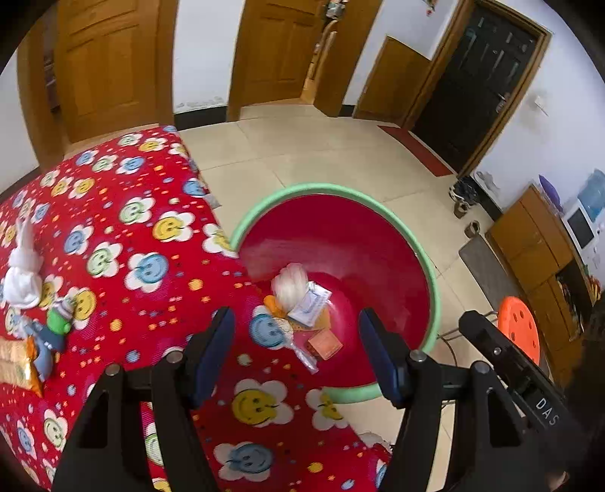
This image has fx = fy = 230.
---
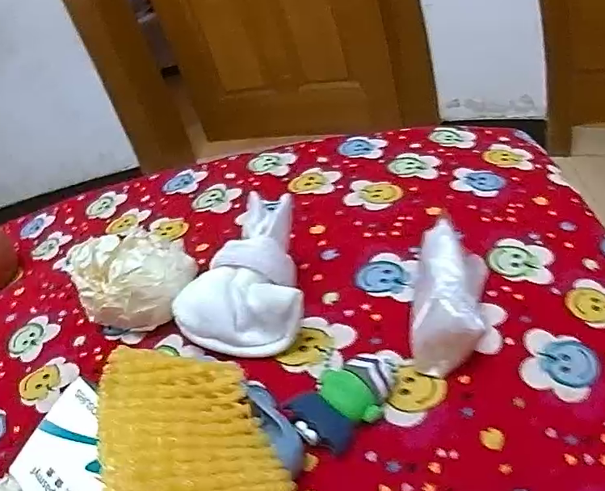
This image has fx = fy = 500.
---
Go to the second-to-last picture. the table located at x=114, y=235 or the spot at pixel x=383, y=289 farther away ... spot at pixel x=383, y=289
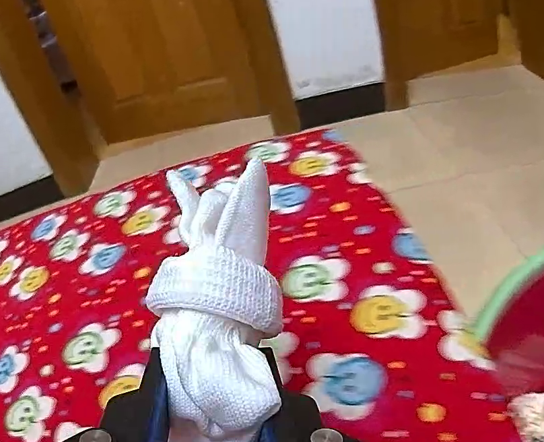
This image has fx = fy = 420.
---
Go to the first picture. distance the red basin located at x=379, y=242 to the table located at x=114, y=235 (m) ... 0.32
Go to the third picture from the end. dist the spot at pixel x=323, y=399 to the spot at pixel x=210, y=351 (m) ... 0.10
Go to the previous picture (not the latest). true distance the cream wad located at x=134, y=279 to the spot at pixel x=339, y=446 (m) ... 0.13
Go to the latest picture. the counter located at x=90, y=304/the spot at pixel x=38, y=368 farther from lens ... counter located at x=90, y=304
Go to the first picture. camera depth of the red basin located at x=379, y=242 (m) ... 0.32
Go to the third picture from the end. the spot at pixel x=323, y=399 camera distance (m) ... 0.14
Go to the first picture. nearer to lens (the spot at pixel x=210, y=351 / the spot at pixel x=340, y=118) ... spot at pixel x=210, y=351
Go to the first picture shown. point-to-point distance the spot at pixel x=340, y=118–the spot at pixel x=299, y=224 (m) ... 1.89
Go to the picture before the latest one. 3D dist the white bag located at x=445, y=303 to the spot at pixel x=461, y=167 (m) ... 0.18
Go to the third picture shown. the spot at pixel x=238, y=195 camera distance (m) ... 0.12
